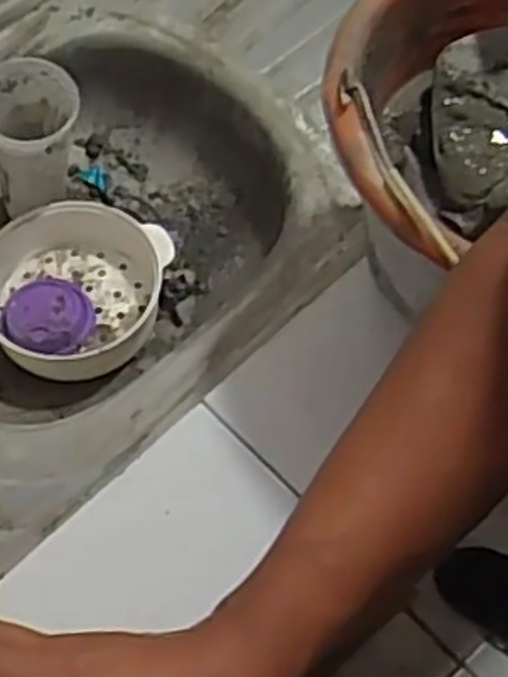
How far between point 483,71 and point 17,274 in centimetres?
47.5

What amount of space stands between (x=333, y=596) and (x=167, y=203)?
2.167 feet

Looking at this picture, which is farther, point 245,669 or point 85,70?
point 85,70

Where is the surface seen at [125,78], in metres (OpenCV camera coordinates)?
(-0.130, -0.263, 0.963)

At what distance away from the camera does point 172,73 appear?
0.958m

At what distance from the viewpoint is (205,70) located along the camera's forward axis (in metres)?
0.941

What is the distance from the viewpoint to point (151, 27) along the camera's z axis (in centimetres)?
94.8

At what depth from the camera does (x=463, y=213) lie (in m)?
0.702

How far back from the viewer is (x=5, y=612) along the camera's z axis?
648mm

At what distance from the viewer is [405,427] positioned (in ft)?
1.326

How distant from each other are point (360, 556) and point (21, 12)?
740 mm

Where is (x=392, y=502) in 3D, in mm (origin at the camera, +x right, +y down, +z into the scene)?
(56, 67, 396)

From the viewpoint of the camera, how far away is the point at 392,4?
0.666 m

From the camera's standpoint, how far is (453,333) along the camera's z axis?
411 mm

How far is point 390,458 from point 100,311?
1.835ft

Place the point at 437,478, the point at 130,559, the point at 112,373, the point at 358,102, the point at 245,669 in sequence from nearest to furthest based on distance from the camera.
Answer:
the point at 245,669, the point at 437,478, the point at 358,102, the point at 130,559, the point at 112,373

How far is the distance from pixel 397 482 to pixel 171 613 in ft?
1.055

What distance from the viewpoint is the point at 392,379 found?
42.6cm

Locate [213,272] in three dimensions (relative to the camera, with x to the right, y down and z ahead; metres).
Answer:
(-0.040, -0.065, 0.944)

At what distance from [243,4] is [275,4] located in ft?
0.106

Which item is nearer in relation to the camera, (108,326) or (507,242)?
(507,242)

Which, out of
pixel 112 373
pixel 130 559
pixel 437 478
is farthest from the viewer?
pixel 112 373

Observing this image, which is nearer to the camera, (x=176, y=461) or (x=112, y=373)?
(x=176, y=461)
